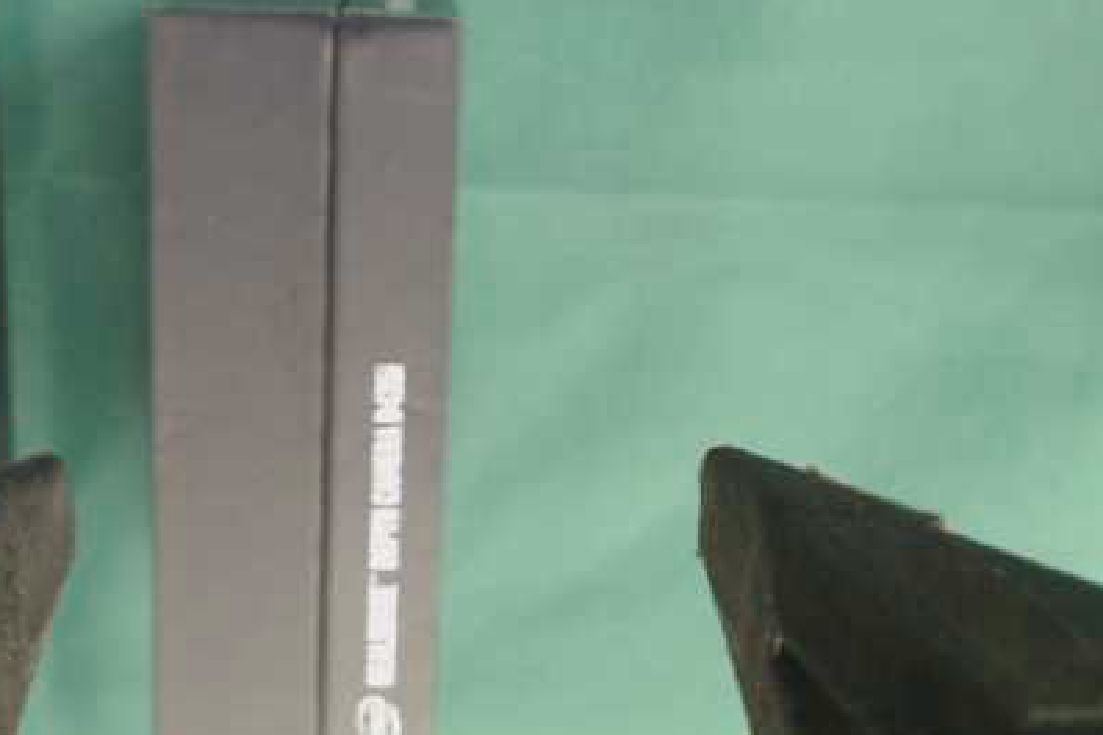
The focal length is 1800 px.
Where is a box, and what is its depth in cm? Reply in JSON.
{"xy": [300, 95], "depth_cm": 29.9}
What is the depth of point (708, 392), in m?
0.409
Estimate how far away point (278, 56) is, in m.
0.297
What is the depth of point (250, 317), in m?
0.311
